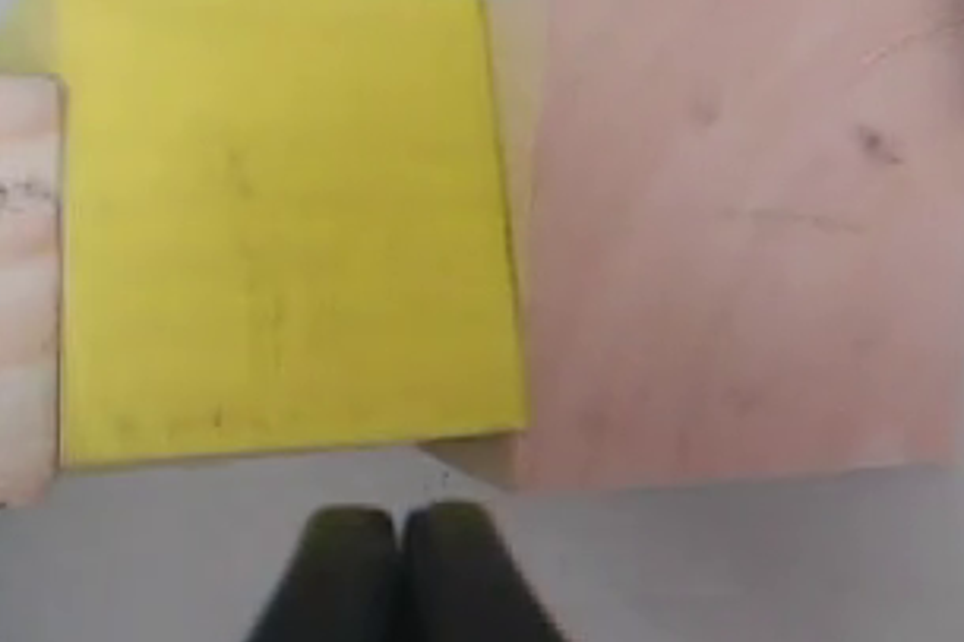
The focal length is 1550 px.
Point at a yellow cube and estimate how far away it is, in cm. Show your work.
Pixel: (282, 185)
Endpoints: (66, 220), (499, 173)
Span in pixels = sqrt((499 - 66)**2 + (220 - 173)**2) = 436 px
True span ~ 5.8 cm
Depth = focal length * true span / span in pixels = 1550 * 5.8 / 436 = 20.6 cm
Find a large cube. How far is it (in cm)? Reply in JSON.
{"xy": [741, 105], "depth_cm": 21.5}
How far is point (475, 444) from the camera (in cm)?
21.3
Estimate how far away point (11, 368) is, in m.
0.186
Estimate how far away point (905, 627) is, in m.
0.250
